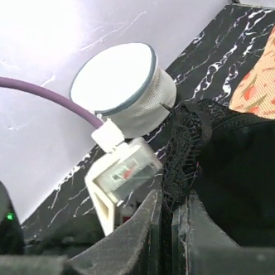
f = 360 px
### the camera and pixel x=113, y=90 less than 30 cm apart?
No

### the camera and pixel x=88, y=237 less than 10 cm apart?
No

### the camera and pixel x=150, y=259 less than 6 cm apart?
No

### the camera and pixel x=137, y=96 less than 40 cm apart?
No

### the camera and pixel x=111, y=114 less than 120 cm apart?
Yes

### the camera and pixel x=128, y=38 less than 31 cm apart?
No

